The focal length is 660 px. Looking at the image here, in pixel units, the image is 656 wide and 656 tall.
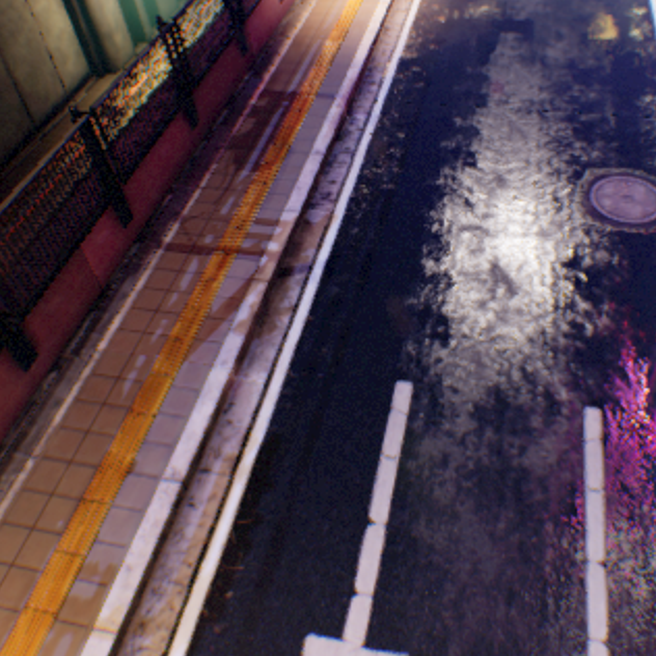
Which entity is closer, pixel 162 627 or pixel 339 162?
pixel 162 627

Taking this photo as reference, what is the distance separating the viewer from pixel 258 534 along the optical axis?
23.3 ft

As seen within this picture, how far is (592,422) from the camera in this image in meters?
7.29

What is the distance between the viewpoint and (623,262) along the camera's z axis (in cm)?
859

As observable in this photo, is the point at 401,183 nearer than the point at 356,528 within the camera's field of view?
No

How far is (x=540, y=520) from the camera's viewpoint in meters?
6.77

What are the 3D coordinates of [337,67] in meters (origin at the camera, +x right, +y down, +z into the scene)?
(0.19, -5.01, 12.10)

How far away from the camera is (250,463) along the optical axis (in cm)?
757

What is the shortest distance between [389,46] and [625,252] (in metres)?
6.85

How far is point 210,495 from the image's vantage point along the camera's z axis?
24.3 feet

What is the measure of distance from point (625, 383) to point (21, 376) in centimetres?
679

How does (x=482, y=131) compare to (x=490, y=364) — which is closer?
(x=490, y=364)

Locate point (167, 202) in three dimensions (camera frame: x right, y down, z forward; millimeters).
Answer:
(-2385, -1946, 10063)

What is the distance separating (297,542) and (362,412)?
1.53m

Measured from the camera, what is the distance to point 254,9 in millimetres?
11601

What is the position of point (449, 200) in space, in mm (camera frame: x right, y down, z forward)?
(1857, -1958, 9744)

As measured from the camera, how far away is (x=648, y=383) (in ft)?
24.5

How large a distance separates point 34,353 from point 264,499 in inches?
121

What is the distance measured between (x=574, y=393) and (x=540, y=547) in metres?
1.78

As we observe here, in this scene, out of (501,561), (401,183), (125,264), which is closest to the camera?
(501,561)

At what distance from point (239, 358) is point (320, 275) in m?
1.65

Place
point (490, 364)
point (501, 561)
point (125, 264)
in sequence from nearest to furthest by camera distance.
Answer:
point (501, 561), point (490, 364), point (125, 264)

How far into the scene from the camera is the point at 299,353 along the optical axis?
27.4 feet
